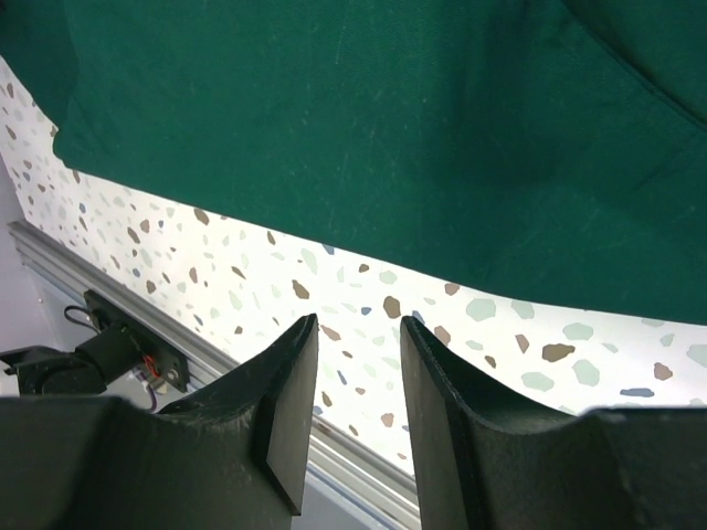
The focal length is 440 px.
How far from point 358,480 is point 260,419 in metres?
0.43

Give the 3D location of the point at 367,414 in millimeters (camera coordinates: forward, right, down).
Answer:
(388, 4, 128)

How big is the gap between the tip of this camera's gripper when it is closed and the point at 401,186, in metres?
0.08

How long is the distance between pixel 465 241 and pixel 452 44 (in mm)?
85

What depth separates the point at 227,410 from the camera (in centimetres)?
7.0

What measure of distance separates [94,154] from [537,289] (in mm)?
346

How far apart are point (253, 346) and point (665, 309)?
354 mm

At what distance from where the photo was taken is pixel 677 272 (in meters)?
0.18

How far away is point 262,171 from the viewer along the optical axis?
0.815ft

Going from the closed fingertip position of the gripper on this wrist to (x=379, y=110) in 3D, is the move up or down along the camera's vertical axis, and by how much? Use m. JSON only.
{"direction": "up", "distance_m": 0.090}

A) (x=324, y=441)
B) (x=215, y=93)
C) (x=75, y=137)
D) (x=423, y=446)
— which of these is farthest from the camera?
(x=324, y=441)

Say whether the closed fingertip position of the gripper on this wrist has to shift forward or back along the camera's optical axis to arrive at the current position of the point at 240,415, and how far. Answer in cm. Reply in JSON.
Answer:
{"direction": "back", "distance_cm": 8.6}

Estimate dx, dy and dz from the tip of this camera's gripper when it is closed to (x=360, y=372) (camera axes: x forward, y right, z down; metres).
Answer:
(0.215, 0.000, 0.067)

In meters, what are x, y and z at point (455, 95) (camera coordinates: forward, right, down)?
(0.178, 0.038, -0.073)

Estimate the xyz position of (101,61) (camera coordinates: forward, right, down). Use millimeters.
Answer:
(281, -171, -138)

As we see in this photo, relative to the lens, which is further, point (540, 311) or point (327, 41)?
point (540, 311)

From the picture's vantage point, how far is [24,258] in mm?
686

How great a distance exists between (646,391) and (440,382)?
211 mm

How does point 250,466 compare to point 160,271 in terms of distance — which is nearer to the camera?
point 250,466

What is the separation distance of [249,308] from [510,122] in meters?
0.30

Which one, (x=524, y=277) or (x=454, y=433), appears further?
(x=524, y=277)

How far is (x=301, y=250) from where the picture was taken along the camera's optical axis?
335 mm

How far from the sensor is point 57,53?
38.9 centimetres

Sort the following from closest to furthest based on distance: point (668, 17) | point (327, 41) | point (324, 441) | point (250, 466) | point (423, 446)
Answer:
point (250, 466), point (423, 446), point (668, 17), point (327, 41), point (324, 441)

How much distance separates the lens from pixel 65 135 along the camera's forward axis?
1.223 feet

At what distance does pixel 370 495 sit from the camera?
44.7cm

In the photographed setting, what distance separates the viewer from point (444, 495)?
0.07 metres
